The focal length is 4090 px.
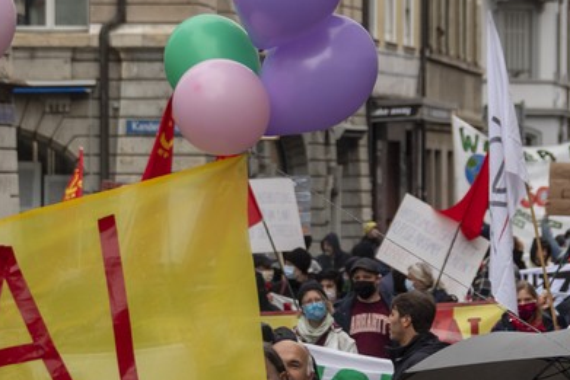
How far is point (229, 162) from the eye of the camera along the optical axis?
13.9 meters

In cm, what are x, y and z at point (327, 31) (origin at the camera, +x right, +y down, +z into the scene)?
(16, -59, 1507)

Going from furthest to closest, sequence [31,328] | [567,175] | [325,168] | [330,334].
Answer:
[325,168]
[567,175]
[330,334]
[31,328]

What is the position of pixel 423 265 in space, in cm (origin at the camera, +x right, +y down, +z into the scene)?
(104, 57, 3080)

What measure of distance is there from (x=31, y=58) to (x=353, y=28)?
4232 centimetres

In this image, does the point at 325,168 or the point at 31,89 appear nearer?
the point at 31,89

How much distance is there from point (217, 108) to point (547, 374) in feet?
4.84

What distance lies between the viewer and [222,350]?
45.3 ft

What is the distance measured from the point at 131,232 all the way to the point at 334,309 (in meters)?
17.2

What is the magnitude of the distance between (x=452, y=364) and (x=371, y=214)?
6280cm

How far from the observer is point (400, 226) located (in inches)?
1251

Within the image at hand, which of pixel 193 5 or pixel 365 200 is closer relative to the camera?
pixel 193 5

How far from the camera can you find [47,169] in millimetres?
58460

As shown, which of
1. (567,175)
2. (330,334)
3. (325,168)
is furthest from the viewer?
(325,168)

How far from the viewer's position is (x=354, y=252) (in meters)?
45.3

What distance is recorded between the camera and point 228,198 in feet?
46.0

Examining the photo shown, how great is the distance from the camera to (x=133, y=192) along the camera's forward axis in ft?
45.8

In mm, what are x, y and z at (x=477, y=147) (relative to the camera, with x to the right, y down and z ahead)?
(2414, -530, 51295)

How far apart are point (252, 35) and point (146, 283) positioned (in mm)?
1535

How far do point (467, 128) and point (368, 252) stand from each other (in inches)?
217

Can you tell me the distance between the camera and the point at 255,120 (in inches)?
568

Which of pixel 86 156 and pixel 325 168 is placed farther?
pixel 325 168

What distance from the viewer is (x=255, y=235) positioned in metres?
35.4
